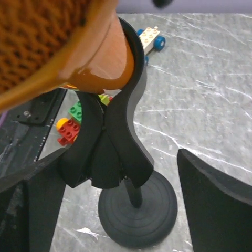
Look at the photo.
Relative to the gripper, how far over to the left or right is the stand at 137,212? Answer in cm. Number only. Positive means left.
=> -1.4
How far must the fingertips go to be at the black clip at 113,152? Answer in cm. Number only.
=> 1.2
how far forward must the claw go to be level with the stand at 137,212
Answer in cm. Number only.
=> 2.7
